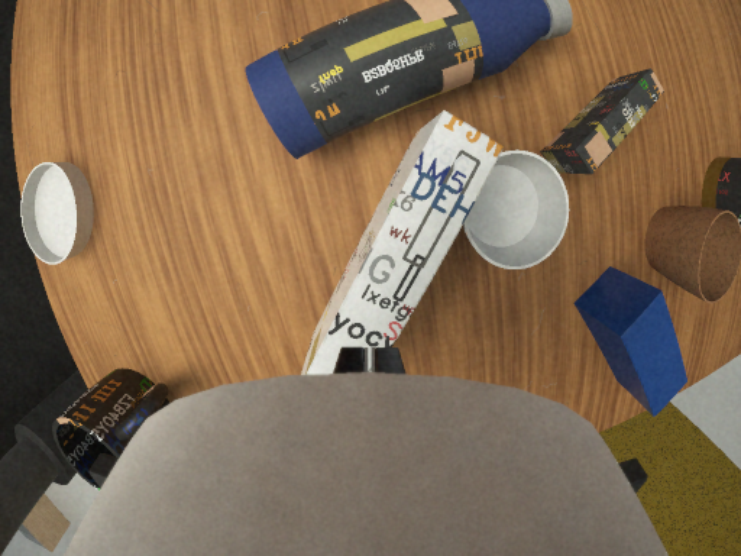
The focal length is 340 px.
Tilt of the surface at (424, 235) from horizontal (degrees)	0
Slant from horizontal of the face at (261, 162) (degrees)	0
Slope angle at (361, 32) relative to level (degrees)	17
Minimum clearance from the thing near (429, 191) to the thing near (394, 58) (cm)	1
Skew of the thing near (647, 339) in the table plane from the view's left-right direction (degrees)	47
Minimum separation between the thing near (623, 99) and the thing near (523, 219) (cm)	1
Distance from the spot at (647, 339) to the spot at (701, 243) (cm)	6
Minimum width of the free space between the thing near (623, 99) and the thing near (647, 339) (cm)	7
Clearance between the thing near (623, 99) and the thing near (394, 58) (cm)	4
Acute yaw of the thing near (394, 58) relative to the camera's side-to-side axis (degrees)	26
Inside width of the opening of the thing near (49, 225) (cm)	7
